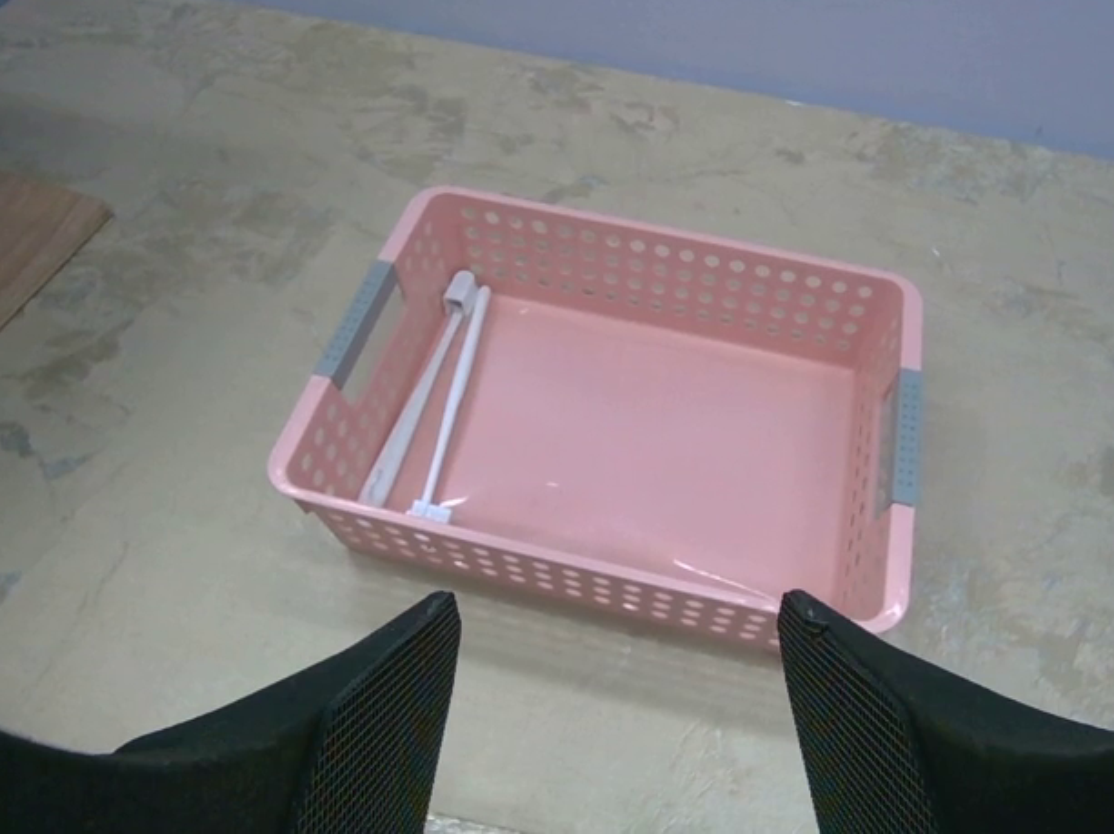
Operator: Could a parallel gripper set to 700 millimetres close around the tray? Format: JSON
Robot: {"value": true}
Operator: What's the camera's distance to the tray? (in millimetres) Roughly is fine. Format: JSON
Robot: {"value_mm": 462}
